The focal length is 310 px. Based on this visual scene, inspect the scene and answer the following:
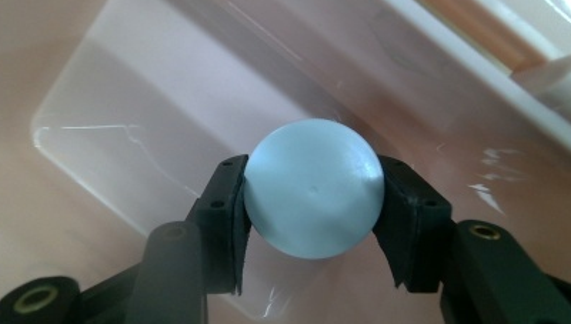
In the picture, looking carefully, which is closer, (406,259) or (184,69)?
(406,259)

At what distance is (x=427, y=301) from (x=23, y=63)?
0.275 meters

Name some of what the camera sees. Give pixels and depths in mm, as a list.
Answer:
- pale blue ball (313, 187): 87 mm

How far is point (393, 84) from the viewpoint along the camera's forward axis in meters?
0.177

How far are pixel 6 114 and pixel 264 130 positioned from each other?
0.150m

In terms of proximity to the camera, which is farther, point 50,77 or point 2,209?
point 2,209

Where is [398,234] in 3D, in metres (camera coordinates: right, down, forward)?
(0.029, 0.019, 0.081)

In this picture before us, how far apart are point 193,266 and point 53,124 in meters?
0.190

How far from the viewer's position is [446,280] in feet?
0.240

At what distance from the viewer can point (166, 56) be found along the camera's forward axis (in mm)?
182

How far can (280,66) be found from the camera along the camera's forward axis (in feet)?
0.585

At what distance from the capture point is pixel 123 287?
0.062 metres

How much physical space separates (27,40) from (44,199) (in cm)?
10.1

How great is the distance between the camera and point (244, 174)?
9.2 cm

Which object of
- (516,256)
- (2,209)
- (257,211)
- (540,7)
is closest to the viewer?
(516,256)

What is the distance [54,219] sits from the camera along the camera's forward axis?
204 mm

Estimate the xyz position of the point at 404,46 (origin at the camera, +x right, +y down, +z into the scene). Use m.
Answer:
(0.067, -0.065, 0.174)

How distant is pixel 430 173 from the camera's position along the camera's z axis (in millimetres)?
184
